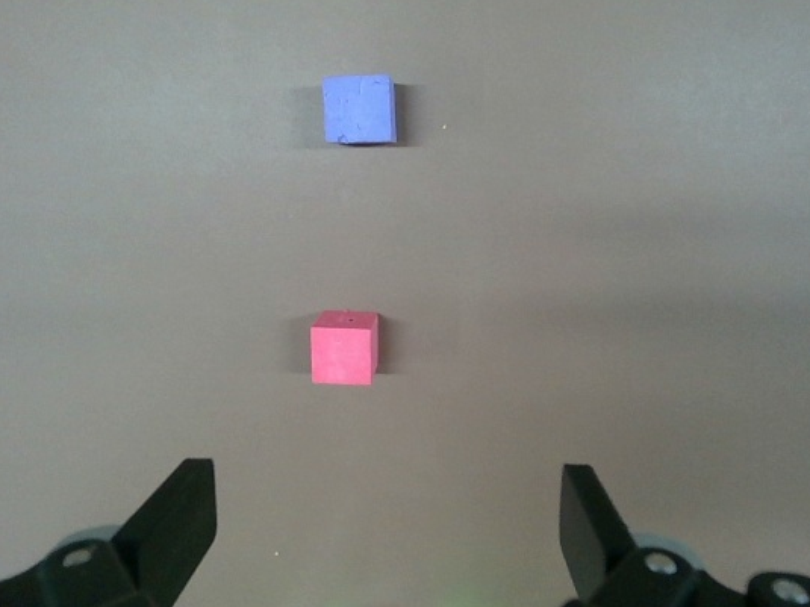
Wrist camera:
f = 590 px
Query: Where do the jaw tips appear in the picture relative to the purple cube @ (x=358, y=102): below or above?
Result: Below.
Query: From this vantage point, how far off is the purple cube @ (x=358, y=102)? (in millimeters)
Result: 537 mm.
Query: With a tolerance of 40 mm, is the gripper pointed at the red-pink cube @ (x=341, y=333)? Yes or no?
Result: No.
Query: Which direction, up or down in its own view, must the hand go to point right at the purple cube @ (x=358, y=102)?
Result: Up.
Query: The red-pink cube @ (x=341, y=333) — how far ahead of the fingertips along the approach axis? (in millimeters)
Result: 412 mm.
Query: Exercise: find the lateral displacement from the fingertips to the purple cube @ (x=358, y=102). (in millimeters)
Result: Left: 52 mm.
